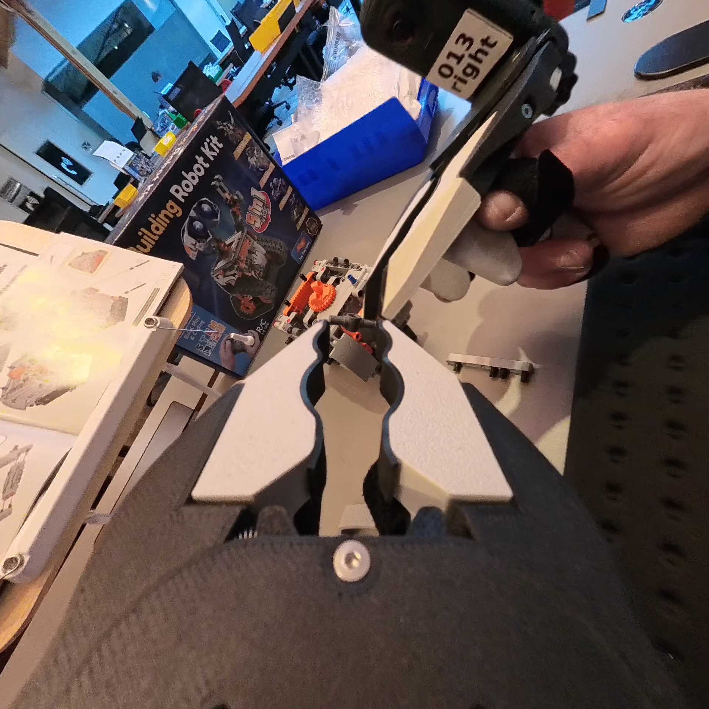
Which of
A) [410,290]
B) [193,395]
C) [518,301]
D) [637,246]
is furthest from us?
[193,395]

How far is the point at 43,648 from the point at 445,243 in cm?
75.7

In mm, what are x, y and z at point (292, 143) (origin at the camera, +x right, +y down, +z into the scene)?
(-118, -402, 567)

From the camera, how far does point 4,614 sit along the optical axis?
0.20 metres

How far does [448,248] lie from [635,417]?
0.525 ft

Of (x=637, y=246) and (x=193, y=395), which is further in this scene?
(x=193, y=395)

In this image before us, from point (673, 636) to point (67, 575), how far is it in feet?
2.48

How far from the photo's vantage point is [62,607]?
0.46 meters

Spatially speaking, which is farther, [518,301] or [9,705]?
[9,705]

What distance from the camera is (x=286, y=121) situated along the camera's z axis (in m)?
3.69

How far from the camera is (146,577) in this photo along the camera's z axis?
50 mm

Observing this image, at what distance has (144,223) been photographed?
1.132 feet

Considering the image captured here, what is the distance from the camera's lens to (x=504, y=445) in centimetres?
7.4

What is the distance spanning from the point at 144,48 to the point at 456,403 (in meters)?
7.91

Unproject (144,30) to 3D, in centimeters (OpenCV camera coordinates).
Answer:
(-348.6, -539.0, 494.8)

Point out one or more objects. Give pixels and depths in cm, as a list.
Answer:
- white stand (95, 431): 23.2 cm
- black perforated mat (644, 383): 18.5 cm
- kit box (230, 215): 41.7 cm

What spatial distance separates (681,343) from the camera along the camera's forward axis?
7.25 inches

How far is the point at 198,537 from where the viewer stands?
2.20 inches
